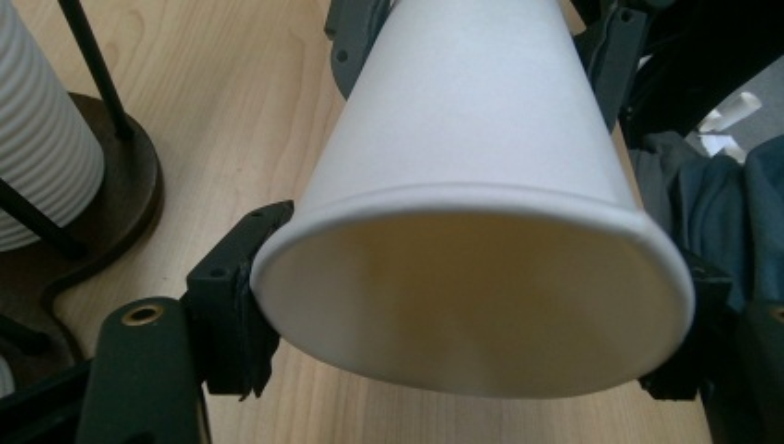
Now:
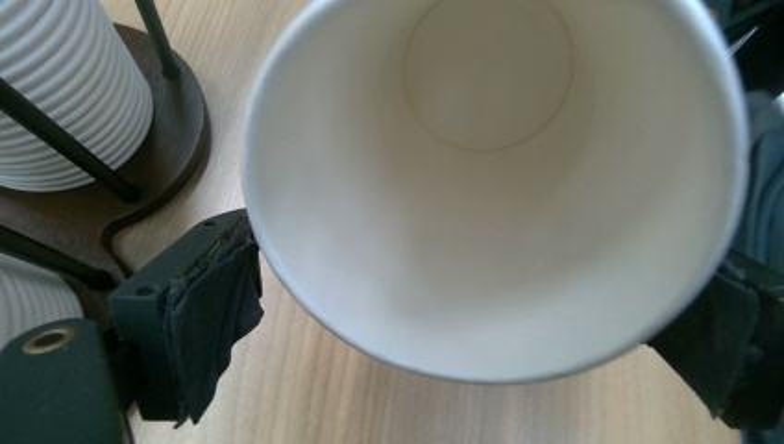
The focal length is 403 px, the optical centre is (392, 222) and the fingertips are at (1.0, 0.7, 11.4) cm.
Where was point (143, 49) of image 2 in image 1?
[96, 114]
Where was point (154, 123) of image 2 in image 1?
[105, 180]
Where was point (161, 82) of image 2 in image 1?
[114, 143]
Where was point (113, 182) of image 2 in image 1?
[59, 239]
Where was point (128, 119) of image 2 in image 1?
[77, 176]
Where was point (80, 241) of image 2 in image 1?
[17, 302]
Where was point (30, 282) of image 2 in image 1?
out of view
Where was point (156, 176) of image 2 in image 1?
[105, 233]
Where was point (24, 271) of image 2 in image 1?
out of view
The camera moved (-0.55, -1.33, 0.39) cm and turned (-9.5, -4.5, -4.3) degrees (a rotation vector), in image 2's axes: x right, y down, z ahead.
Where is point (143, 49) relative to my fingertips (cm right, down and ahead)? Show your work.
Same point in image 1: (96, 114)
Lens distortion: small
With the camera's turn undone = (96, 114) rotated by (9.5, 4.5, 4.3) degrees = (137, 25)
Disparity in y = 25 − 49 = -24 px
Pixels from centre = 25 − 222 = -197 px
Depth = (focal length × move down − pixels from centre × move ahead) ÷ disparity = (403 × (-1.33) − (-197) × 0.39) ÷ (-24) = (-535.99 − (-76.83)) ÷ (-24) = -459.16 ÷ (-24) = 19.1 cm
Right of the camera = (x − centre x) × depth ÷ focal length = (143 − 392) × 19.1 ÷ 403 = -11.8 cm
Down from the camera = (y − centre y) × depth ÷ focal length = (49 − 222) × 19.1 ÷ 403 = -8.2 cm
From the fingertips = (right, down, depth) − fingertips = (-11.8, -8.2, 19.1) − (1.0, 0.7, 11.4) = (-12.8, -8.9, 7.7) cm
Would closing now pinch that exact spot? no
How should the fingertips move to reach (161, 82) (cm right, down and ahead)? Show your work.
Same point in image 1: (114, 143)
Lens distortion: small
With the camera's turn undone = (114, 143) rotated by (9.5, 4.5, 4.3) degrees = (155, 57)
Disparity in y = 57 − 82 = -25 px
Pixels from centre = 57 − 222 = -165 px
Depth = (focal length × move down − pixels from centre × move ahead) ÷ disparity = (403 × (-1.33) − (-165) × 0.39) ÷ (-25) = (-535.99 − (-64.35)) ÷ (-25) = -471.64 ÷ (-25) = 18.9 cm
Right of the camera = (x − centre x) × depth ÷ focal length = (161 − 392) × 18.9 ÷ 403 = -10.8 cm
Down from the camera = (y − centre y) × depth ÷ focal length = (82 − 222) × 18.9 ÷ 403 = -6.6 cm
From the fingertips = (right, down, depth) − fingertips = (-10.8, -6.6, 18.9) − (1.0, 0.7, 11.4) = (-11.8, -7.3, 7.5) cm
Would closing now pinch that exact spot? no
